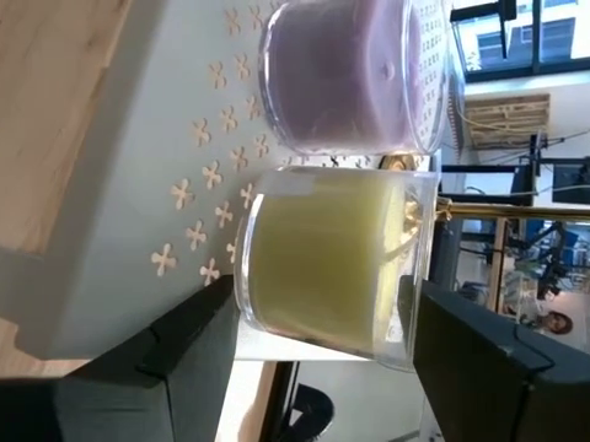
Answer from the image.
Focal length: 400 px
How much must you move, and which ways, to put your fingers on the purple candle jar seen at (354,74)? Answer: 7 mm to the right, 55 mm up, 13 mm forward
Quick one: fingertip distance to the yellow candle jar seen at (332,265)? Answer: ~18 mm
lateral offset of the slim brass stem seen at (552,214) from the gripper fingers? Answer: 117 mm to the right
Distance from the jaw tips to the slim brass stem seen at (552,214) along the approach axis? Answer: ~84 mm
